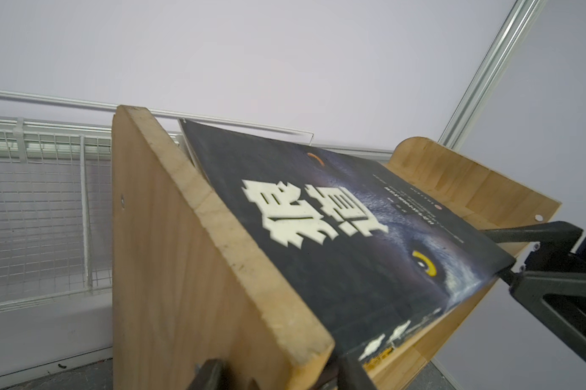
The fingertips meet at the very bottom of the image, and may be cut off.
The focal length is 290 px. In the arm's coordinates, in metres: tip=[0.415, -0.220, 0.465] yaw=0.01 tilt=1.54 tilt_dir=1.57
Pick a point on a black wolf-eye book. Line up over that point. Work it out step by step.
Black wolf-eye book: at (377, 255)
Going straight down, the gripper lands at: (273, 379)
Gap right in the image ≈ 0.053 m
Gap up in the image ≈ 0.061 m
Image right, in the arm's axes = (cos(yaw), sin(yaw)) = (cos(0.01), sin(0.01)) = (1.000, 0.010)
Image up, in the arm's axes = (-sin(yaw), cos(yaw)) = (-0.010, 1.000)
Move = gap right * image right + gap up * image up = 0.053 * (1.000, 0.010) + 0.061 * (-0.010, 1.000) = (0.052, 0.062) m
Target = tip + move = (0.415, -0.220) + (0.052, 0.062) = (0.467, -0.158) m
Length of the move = sqrt(0.052^2 + 0.062^2) = 0.081 m
Lined up before moving (within 0.02 m)? 0.081 >= 0.02, so no
